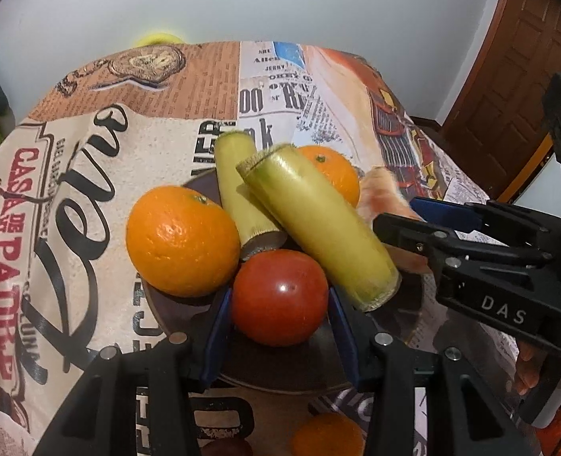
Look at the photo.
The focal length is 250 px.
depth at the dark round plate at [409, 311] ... 13 cm
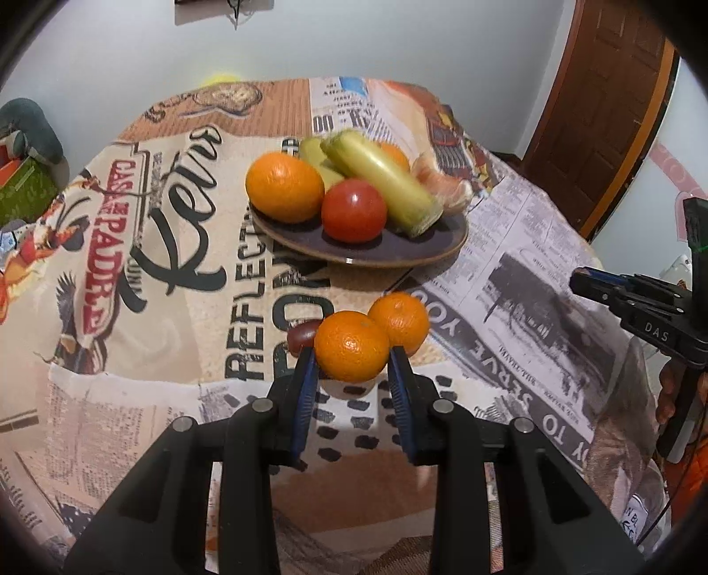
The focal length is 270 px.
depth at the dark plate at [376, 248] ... 20 cm
